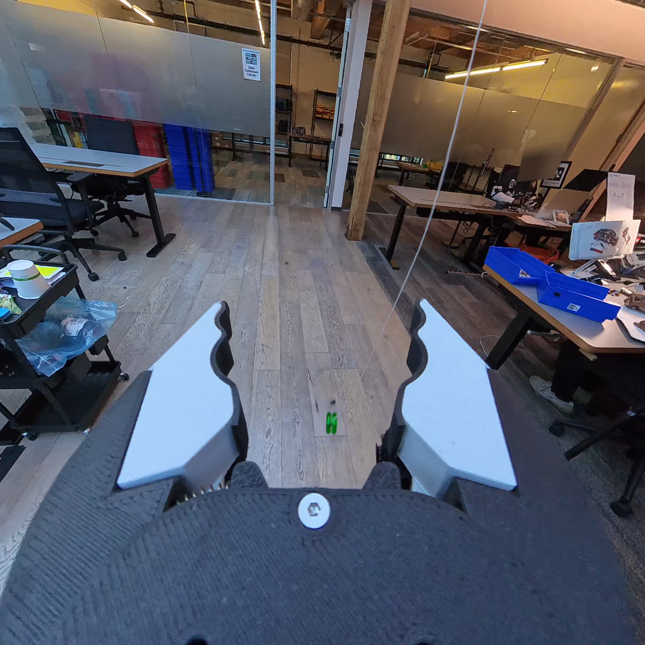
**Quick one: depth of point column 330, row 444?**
1338 millimetres

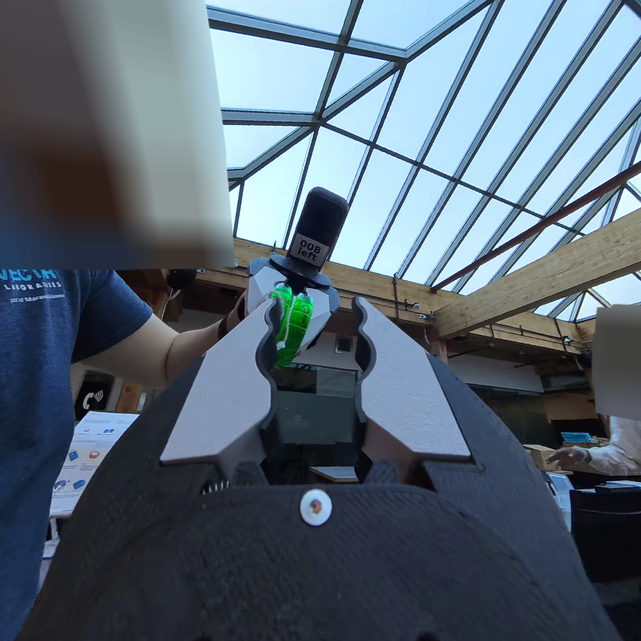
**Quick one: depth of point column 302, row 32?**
2691 millimetres

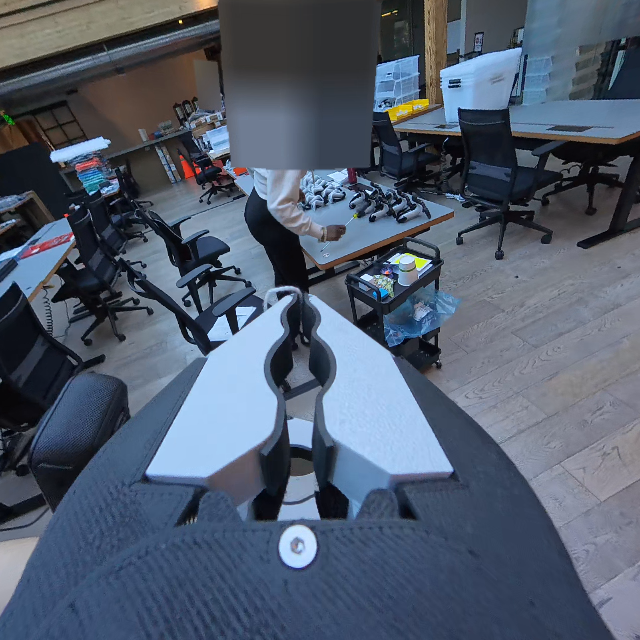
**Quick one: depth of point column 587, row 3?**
3576 millimetres

